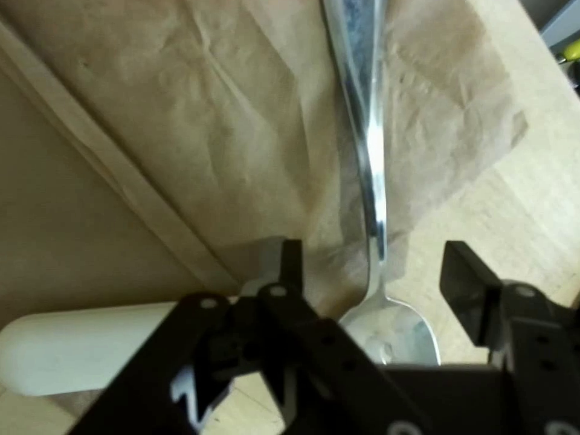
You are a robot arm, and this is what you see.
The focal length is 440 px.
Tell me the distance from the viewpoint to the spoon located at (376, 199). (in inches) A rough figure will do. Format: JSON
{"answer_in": 7}

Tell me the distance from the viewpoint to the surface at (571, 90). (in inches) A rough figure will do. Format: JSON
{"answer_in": 7}

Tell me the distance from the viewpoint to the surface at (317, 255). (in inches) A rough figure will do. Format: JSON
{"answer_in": 7}

